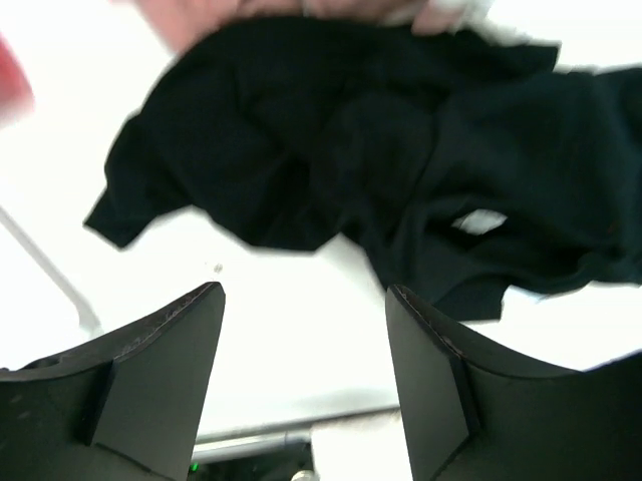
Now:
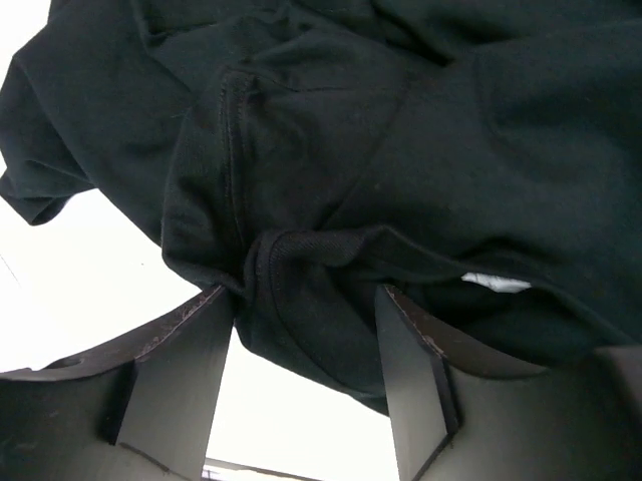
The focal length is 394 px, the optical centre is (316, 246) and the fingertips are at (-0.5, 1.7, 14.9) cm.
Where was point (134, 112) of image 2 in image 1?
[230, 148]
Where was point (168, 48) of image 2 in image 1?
[260, 105]
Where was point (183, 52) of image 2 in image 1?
[271, 107]
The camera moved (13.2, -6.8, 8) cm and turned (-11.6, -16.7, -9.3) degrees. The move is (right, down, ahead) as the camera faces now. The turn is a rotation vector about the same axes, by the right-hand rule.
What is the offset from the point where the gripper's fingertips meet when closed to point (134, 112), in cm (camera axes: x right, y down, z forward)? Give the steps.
Same point in image 1: (230, 148)
Lens distortion: small
Without the rotation = (230, 148) rotated by (11.6, 16.7, 9.3) degrees = (369, 55)
Disparity in x = 369 - 134 = 235 px
Pixels from centre = 369 - 316 = 53 px
Depth = (focal length * move right - pixels from centre * move ahead) / disparity = (394 * 13.2 - 53 * 8) / 235 = (5200.8 - 424) / 235 = 4776.8 / 235 = 20.3 cm
Right of the camera: about -9.5 cm
Down from the camera: about -7.0 cm
Offset = (right, down, depth) - fingertips = (-9.5, -7.0, 20.3) - (-0.5, 1.7, 14.9) = (-9.0, -8.7, 5.4) cm
Would the fingertips close on that exact spot? no
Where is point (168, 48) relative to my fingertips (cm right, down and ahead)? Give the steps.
Same point in image 1: (260, 105)
Lens distortion: small
Without the rotation = (260, 105) rotated by (11.6, 16.7, 9.3) degrees = (409, 6)
Disparity in x = 409 - 168 = 241 px
Pixels from centre = 409 - 316 = 93 px
Depth = (focal length * move right - pixels from centre * move ahead) / disparity = (394 * 13.2 - 93 * 8) / 241 = (5200.8 - 744) / 241 = 4456.8 / 241 = 18.5 cm
Right of the camera: about -7.1 cm
Down from the camera: about -9.5 cm
Offset = (right, down, depth) - fingertips = (-7.1, -9.5, 18.5) - (-0.5, 1.7, 14.9) = (-6.6, -11.2, 3.6) cm
Would the fingertips close on that exact spot? no
